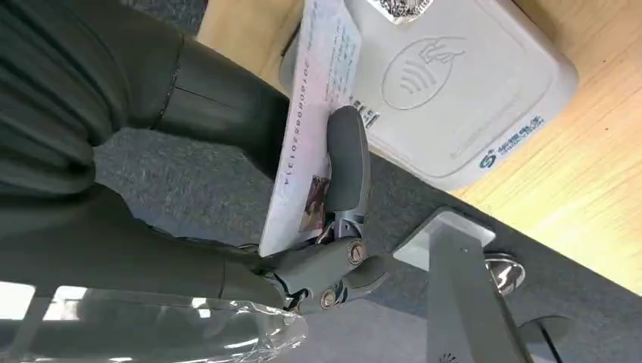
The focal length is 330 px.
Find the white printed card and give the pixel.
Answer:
[314,113]

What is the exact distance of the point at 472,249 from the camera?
4.190 ft

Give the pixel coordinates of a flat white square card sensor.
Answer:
(447, 84)
